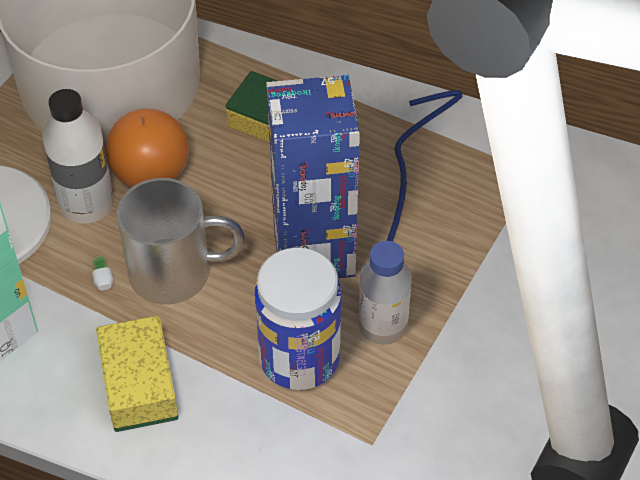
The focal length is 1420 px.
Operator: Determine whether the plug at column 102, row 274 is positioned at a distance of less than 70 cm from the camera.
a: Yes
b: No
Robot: b: No
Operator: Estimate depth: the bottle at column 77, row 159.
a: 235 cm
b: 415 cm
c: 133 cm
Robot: c: 133 cm
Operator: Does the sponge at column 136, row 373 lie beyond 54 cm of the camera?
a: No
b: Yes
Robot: b: Yes
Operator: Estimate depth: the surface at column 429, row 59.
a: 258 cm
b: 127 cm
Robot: a: 258 cm
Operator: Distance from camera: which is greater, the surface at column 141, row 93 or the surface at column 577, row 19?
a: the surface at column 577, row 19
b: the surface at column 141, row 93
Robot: b: the surface at column 141, row 93
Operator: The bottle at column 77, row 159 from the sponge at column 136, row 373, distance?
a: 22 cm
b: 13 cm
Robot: a: 22 cm
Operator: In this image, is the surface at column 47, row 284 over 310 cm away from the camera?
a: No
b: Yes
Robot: a: No
